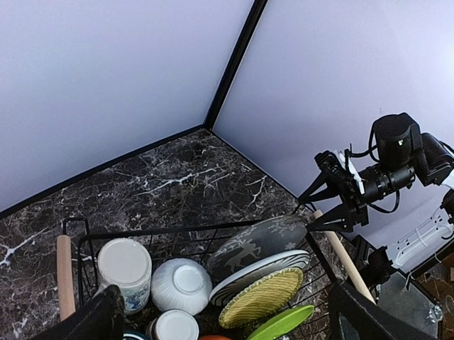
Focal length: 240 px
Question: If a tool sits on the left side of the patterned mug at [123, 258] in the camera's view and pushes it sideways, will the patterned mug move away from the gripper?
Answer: No

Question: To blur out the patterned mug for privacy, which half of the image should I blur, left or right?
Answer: Left

